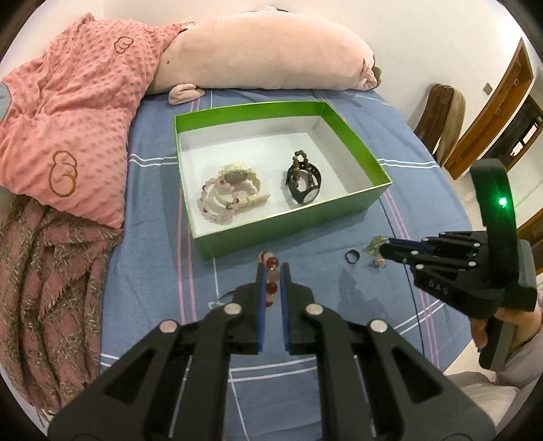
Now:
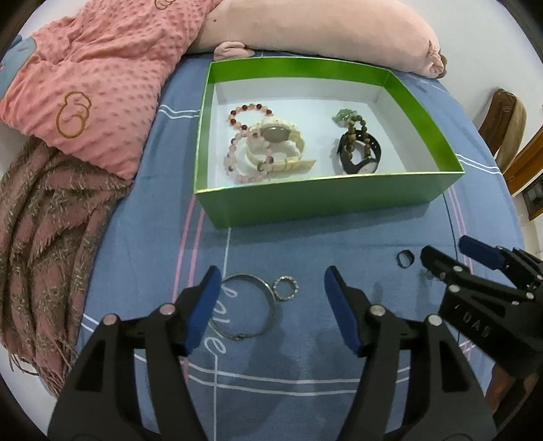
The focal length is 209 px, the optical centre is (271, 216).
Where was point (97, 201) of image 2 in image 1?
[96, 251]
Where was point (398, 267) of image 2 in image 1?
[347, 264]
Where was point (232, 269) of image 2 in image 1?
[223, 289]
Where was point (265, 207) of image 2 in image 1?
[241, 239]
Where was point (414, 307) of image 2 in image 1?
[366, 292]
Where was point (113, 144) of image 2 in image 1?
[102, 198]
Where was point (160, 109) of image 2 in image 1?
[131, 158]
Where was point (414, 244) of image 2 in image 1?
[358, 244]
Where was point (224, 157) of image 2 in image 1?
[197, 200]
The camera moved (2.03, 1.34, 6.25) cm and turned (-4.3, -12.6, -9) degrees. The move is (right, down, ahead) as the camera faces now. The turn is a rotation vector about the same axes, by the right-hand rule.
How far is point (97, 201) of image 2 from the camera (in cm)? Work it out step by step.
Match in image 1: (96, 251)
Lens distortion: too large to triangulate
Depth: about 17.8 cm
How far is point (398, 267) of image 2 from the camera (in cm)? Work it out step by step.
Match in image 1: (347, 264)
Lens distortion: too large to triangulate
Depth: about 18.7 cm
